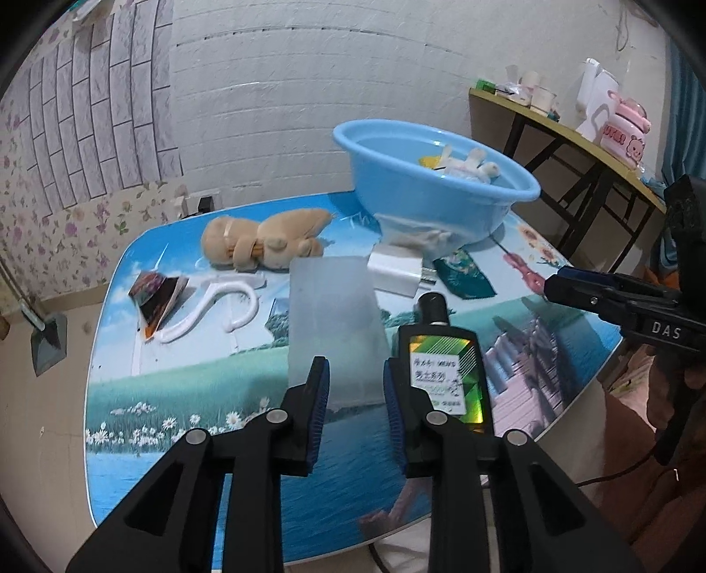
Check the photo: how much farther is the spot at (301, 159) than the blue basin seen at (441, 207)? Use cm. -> Approx. 48.6 centimetres
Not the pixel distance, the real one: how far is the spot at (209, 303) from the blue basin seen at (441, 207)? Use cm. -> Approx. 22.0 centimetres
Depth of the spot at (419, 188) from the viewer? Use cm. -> Approx. 21.7 centimetres
